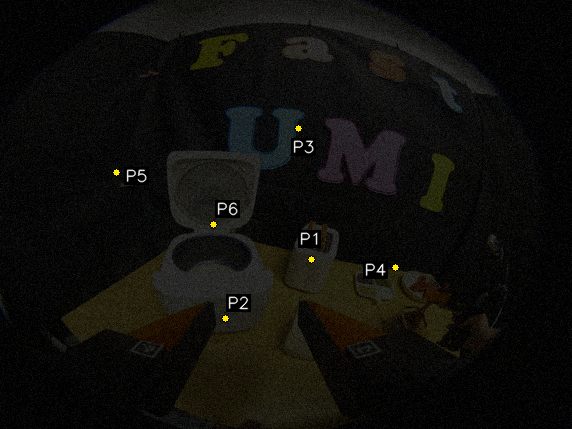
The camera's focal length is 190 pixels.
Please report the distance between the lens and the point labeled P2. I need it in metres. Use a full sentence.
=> Measured from the camera, the point labeled P2 is 0.297m away.
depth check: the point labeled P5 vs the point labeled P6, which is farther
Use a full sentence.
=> Between the point labeled P5 and the point labeled P6, the more distant from the lens is the point labeled P5.
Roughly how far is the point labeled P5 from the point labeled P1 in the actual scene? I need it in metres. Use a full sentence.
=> The straight-line distance between the point labeled P5 and the point labeled P1 is 0.948m.
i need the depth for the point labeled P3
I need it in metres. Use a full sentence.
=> The camera is separated from the point labeled P3 by 0.697m.
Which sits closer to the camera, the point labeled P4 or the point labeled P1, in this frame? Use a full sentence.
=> Of the point labeled P4 and the point labeled P1, the shallower in depth is the point labeled P1.
